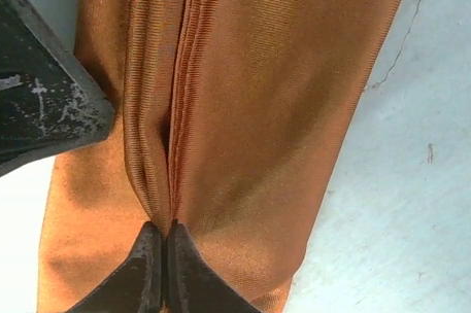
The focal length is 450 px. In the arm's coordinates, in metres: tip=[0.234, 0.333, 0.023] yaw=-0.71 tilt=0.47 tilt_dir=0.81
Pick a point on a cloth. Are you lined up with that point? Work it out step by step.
Cloth: pixel (234, 22)
Going straight down, the gripper lands at: (164, 215)
Offset right in the picture ≈ 0.021 m
Offset up in the picture ≈ 0.067 m
Picture right, in the arm's axes = (cos(yaw), sin(yaw)) = (cos(-0.71), sin(-0.71)) = (0.758, -0.652)
Picture up, in the arm's axes = (-sin(yaw), cos(yaw)) = (0.652, 0.758)
Move = offset right · picture right + offset up · picture up = 0.021 · (0.758, -0.652) + 0.067 · (0.652, 0.758) = (0.060, 0.037) m
Goal = tip + move = (0.234, 0.333) + (0.060, 0.037) = (0.294, 0.370) m
Length of the move = √(0.060² + 0.037²) = 0.070 m
Lined up (within 0.02 m)? 0.070 ≥ 0.02, so no
